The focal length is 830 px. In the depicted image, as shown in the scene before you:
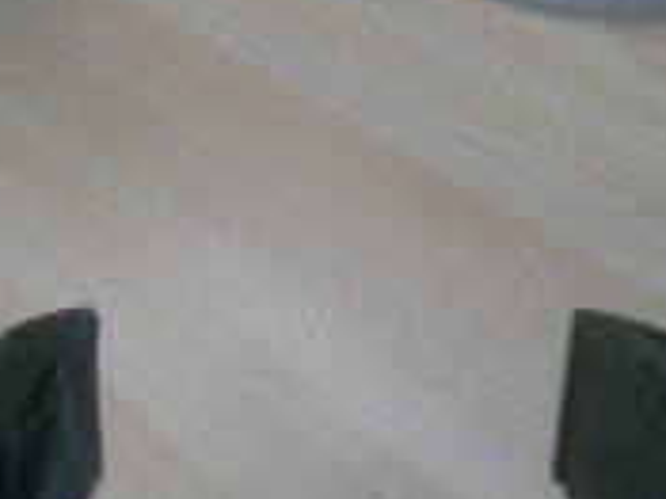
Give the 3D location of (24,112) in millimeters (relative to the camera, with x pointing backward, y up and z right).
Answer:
(-207, 35, -79)

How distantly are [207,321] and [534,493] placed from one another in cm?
6.9

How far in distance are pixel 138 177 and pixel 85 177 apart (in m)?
0.013

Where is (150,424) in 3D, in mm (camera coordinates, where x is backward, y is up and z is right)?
(-150, -33, -34)

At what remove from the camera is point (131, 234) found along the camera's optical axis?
0.180 metres

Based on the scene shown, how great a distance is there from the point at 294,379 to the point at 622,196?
0.077m

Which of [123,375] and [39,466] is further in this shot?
[123,375]

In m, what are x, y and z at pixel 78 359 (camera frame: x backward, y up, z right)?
(-0.086, -0.012, -0.027)

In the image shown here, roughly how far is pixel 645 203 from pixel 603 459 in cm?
9.3

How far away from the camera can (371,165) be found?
186mm

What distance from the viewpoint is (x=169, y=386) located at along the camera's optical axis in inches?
6.11

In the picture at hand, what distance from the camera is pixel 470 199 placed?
178 mm

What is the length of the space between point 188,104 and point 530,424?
112 millimetres

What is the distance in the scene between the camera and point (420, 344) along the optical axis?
15.7 cm

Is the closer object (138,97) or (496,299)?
(496,299)

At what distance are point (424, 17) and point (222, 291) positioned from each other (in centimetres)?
9.3

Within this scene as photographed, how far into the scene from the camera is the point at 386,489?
14.0cm

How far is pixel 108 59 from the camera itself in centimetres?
21.7

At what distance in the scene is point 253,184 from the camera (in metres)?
0.185

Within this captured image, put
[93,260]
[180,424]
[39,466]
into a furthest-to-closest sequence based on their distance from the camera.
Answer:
[93,260] > [180,424] > [39,466]

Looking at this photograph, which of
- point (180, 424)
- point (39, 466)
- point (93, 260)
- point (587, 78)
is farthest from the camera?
point (587, 78)

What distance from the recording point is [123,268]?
0.174 metres

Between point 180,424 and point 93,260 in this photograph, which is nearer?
point 180,424
